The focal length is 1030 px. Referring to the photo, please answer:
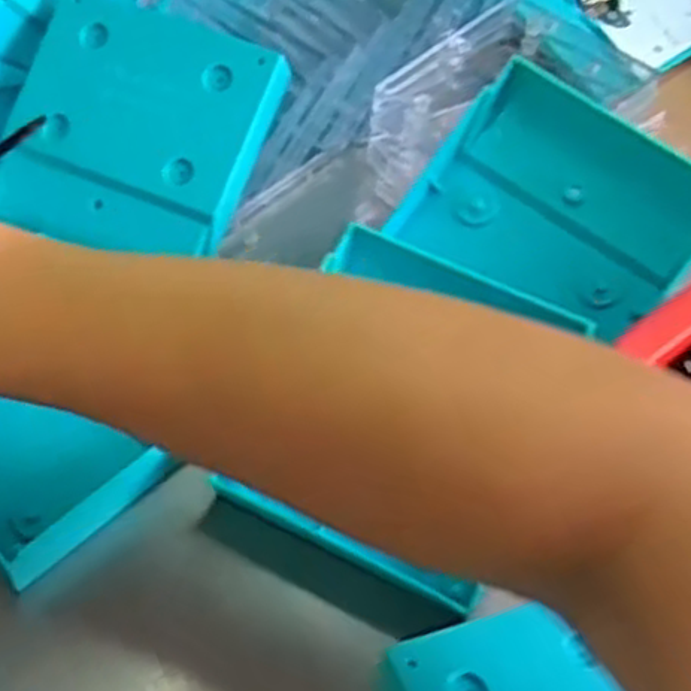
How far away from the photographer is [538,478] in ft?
0.778

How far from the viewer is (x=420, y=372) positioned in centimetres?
25.0

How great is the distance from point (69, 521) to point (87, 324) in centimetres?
11.3

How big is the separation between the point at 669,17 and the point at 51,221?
1.056ft

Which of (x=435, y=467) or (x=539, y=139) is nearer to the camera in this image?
(x=435, y=467)

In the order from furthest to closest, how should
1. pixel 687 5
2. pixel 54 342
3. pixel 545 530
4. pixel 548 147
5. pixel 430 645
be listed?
pixel 687 5 → pixel 548 147 → pixel 430 645 → pixel 54 342 → pixel 545 530

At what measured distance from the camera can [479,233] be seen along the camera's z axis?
0.420m

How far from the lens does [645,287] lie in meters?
0.409

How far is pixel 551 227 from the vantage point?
0.418m

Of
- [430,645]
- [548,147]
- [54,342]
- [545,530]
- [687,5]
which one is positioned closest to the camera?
[545,530]

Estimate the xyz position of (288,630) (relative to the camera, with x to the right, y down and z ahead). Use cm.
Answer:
(-2.0, 10.0, 36.1)

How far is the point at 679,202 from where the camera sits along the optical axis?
0.396 m

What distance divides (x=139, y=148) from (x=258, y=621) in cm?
19.7

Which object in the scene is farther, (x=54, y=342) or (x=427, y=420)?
(x=54, y=342)

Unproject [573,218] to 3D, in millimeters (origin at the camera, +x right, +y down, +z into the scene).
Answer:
(89, -50, 416)

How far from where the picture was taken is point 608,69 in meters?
0.498

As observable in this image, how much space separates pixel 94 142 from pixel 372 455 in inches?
9.18

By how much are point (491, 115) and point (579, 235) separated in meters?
0.059

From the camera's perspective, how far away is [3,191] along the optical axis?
0.424m

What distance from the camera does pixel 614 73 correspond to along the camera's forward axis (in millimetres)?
497

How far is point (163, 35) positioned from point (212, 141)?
5.1cm

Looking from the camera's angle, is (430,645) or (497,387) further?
(430,645)

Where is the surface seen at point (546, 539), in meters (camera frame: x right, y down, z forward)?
(0.045, 0.044, 0.240)
